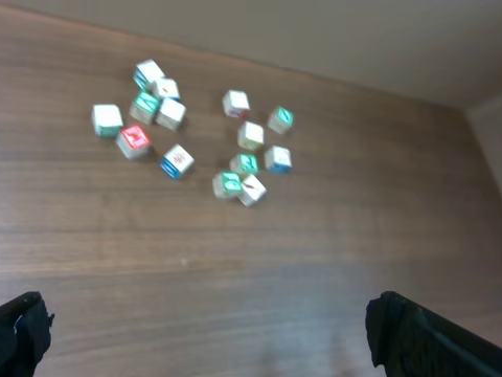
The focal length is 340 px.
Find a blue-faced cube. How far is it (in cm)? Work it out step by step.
Pixel: (178, 160)
Edges: (166, 172), (186, 152)
Size in the image = √((186 - 166)² + (172 - 152)²) = 28 px
Physical size ≈ 4.1 cm
Depth = focal length × physical size / size in the image = 340 × 4.1 / 28 = 49.8 cm
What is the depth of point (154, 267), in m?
0.426
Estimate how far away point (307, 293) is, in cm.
50.1
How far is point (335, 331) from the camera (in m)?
0.496
